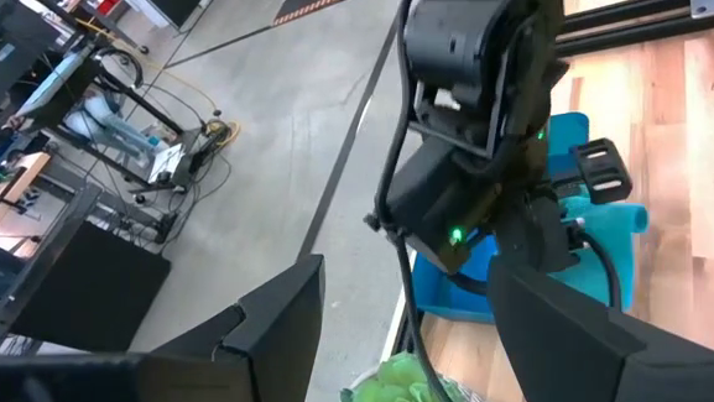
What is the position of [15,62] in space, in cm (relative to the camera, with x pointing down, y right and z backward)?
(-77.7, -191.1, -229.2)

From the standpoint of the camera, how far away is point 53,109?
8.233 ft

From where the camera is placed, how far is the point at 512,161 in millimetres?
261

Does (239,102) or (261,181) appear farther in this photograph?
(239,102)

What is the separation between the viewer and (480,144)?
0.226 metres

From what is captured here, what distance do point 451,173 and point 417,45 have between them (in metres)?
0.077

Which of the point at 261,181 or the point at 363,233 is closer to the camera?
the point at 363,233

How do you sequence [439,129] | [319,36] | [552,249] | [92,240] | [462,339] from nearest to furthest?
1. [439,129]
2. [552,249]
3. [462,339]
4. [92,240]
5. [319,36]

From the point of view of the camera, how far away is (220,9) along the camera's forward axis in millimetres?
4987

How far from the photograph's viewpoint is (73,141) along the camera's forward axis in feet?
8.974

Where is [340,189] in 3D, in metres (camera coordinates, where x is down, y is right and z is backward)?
(-0.058, -0.081, -2.081)

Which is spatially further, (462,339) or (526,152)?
(462,339)

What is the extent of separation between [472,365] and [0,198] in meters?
2.554

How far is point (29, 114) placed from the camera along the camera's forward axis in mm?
2420

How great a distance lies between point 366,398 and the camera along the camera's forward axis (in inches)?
12.99

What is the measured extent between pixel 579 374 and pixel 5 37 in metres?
3.076

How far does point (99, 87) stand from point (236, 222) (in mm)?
1485

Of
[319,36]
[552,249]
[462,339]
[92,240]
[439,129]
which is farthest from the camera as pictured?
[319,36]

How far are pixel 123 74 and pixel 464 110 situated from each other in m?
3.431

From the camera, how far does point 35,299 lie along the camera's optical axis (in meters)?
2.064

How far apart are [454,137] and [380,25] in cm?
277.3

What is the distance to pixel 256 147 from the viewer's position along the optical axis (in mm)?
2769

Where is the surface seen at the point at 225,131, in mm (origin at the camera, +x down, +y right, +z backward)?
(-523, -987, -3055)
